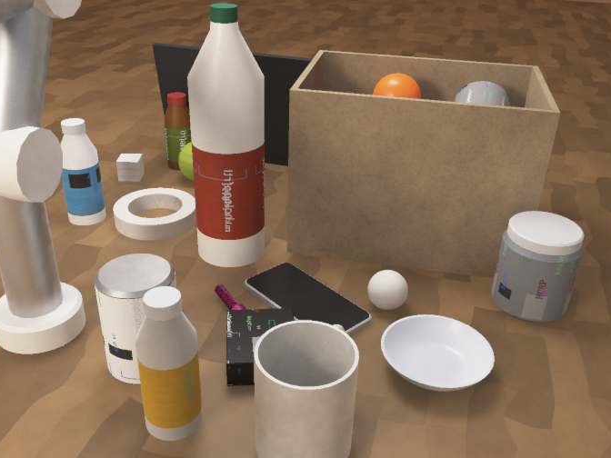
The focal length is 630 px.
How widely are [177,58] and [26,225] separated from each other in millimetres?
505

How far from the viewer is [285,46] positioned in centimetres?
184.2

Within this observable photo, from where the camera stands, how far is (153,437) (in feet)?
1.832

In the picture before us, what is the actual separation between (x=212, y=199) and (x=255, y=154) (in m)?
0.075

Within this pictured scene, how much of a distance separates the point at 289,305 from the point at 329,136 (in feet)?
0.672

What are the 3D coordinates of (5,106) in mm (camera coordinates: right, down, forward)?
(-267, -109, 561)

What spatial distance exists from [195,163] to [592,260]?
535 millimetres

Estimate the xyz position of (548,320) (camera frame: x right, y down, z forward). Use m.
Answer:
(0.273, 0.103, 0.713)

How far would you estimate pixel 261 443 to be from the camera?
52.8cm

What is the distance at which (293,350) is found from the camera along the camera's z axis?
1.827 feet

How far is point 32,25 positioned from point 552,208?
76.2 centimetres

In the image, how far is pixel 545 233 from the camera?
69.0cm

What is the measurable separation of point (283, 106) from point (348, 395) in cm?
61.8

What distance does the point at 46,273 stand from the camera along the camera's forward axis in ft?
2.082

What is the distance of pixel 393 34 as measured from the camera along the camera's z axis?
201.8 cm

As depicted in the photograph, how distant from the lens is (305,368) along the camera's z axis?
0.569m

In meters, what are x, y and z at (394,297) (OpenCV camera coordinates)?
(0.099, 0.077, 0.708)

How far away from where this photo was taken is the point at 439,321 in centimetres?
68.1
